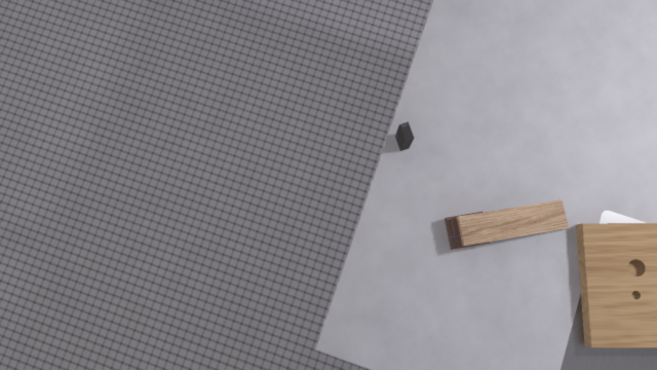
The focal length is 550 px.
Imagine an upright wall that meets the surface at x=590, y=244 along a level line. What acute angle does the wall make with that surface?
90 deg
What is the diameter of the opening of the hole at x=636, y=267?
1.1 inches
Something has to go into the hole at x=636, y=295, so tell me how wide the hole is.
0.5 inches
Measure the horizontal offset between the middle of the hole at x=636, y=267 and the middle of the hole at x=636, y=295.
1.7 inches
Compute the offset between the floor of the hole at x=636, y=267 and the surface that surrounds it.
0.5 inches
